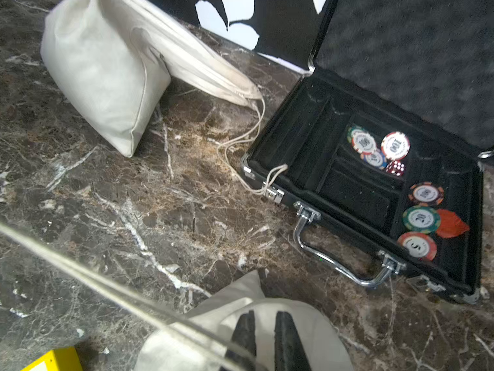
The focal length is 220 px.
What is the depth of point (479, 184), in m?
0.314
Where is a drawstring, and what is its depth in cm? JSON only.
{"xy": [241, 139], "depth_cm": 32.2}
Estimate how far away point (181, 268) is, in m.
0.236
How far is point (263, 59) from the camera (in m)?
0.410
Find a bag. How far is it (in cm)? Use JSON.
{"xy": [116, 46], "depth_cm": 22.0}
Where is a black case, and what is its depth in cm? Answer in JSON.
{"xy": [432, 69], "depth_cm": 29.4}
